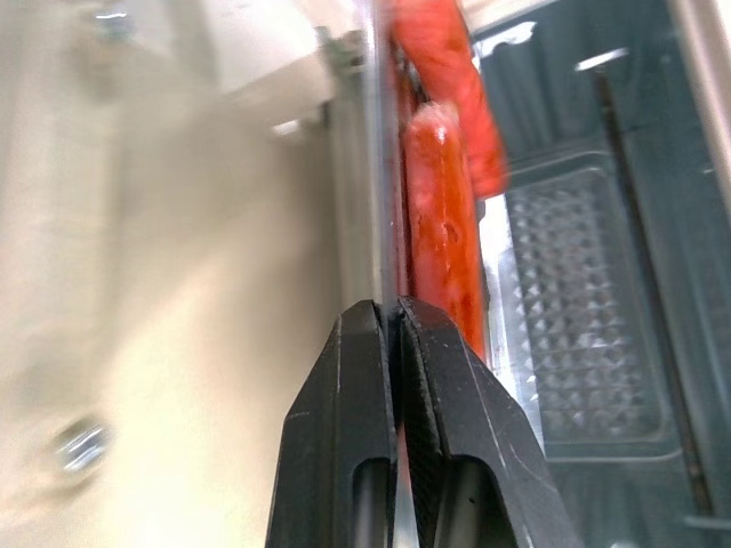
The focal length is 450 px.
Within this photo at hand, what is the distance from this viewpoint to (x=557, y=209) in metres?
0.37

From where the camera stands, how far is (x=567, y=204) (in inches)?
14.38

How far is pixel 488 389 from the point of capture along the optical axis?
0.218 ft

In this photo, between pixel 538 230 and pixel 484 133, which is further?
pixel 538 230

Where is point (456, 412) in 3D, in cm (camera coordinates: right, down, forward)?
(1.3, 1.9, 6.2)

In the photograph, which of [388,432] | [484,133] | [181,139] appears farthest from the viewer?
[181,139]

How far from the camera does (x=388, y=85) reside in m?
0.12

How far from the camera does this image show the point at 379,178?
0.10m

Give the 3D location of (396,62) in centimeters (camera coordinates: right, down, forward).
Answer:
(1.1, -6.1, 12.8)

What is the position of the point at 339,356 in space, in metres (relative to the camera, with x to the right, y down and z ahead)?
(-0.003, 0.013, 0.071)

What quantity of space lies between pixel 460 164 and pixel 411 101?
3.0cm

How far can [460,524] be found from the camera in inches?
2.43

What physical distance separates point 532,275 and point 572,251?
0.04m

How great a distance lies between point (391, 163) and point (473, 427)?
0.07 meters

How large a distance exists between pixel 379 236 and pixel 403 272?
0.036 feet

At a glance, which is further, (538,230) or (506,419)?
(538,230)

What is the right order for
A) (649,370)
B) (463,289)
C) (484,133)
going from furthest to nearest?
(649,370) → (484,133) → (463,289)

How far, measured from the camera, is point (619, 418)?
32.1cm

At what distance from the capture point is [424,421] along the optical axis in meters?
0.06

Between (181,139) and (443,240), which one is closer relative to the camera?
(443,240)

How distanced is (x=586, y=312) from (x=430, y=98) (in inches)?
10.85

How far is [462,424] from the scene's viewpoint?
60 mm
